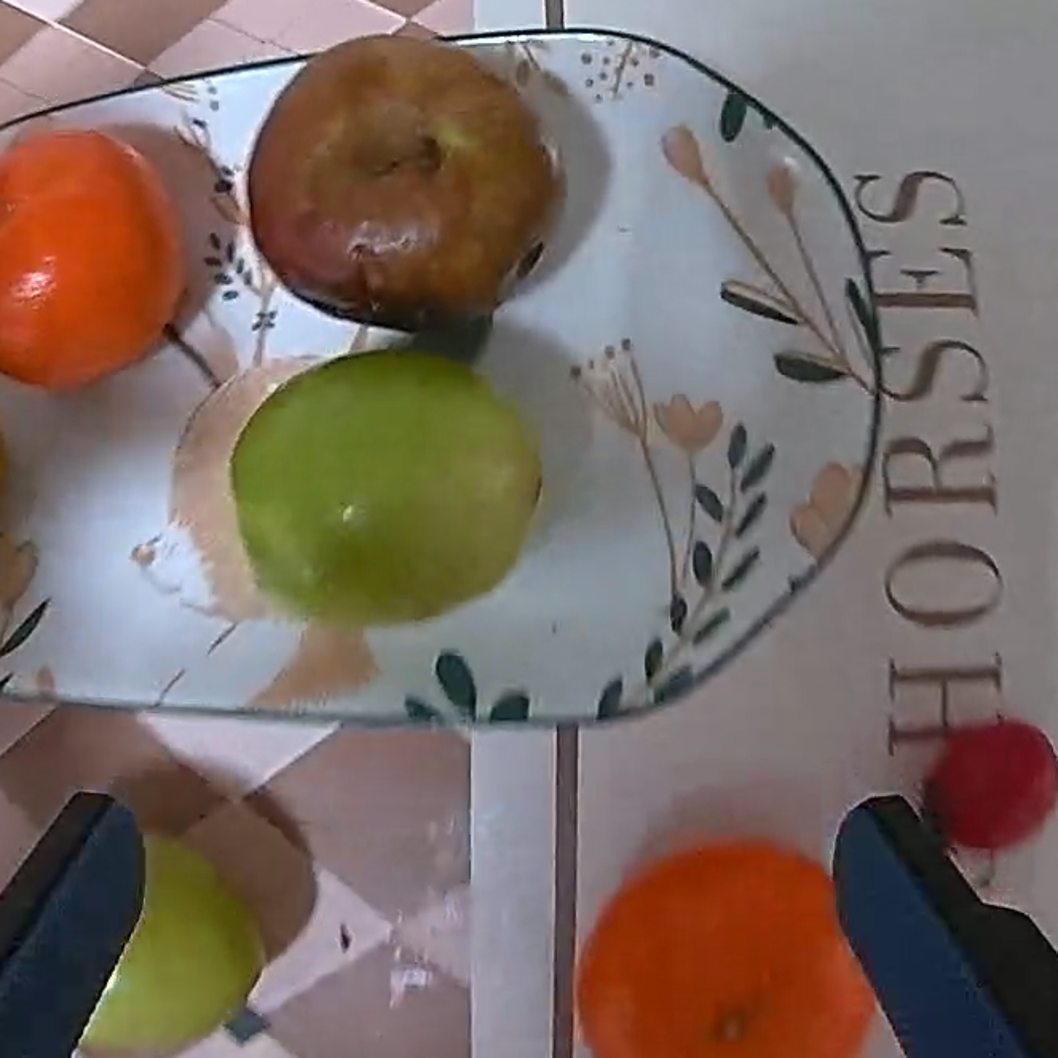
> To drag a selection box from the center of the green apple at (390, 482) to the center of the brownish apple at (407, 187) in top-origin pixel coordinates, would the y displacement be positive or negative?
Negative
> Scanning the photo bottom row first and moving up, which gets encountered earlier, the small red fruit at (991, 792) or the brownish apple at (407, 187)?
The small red fruit
> If the green apple at (390, 482) and the small red fruit at (991, 792) swapped places, which way would the small red fruit at (991, 792) have to move across the image, right or left?
Left
> If you stood behind the camera looking the way it points, which hand would be on the side of the small red fruit at (991, 792): right or left?
Right
